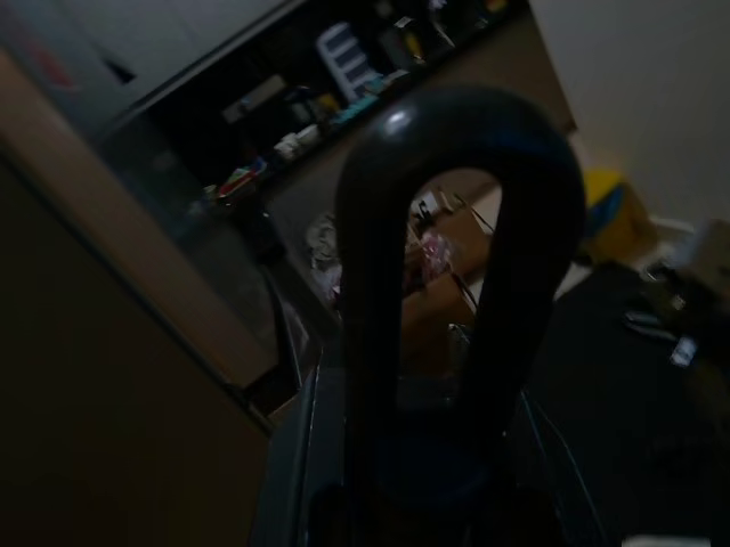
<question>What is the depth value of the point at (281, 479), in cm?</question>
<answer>7 cm.</answer>
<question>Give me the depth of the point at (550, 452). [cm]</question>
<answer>7 cm.</answer>
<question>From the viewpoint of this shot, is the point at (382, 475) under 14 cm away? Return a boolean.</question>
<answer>True</answer>
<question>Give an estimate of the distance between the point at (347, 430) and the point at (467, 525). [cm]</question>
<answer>2 cm.</answer>
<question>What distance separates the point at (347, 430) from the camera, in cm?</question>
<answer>7 cm.</answer>
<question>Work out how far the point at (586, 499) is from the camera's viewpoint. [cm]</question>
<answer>6 cm.</answer>
